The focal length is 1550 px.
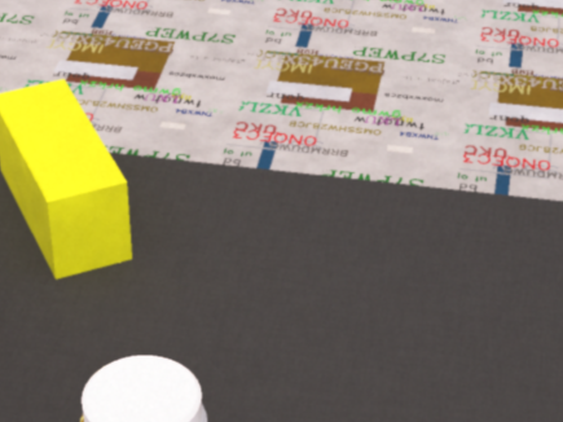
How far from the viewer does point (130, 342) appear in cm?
95.4

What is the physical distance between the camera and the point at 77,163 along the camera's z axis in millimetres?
992

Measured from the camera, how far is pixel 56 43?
2.686 metres

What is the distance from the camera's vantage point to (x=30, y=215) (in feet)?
3.376

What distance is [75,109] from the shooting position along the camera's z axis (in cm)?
104.2

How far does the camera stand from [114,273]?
100.6 centimetres

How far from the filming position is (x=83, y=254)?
0.998 m

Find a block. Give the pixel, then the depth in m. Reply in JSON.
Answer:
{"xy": [62, 179], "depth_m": 0.979}
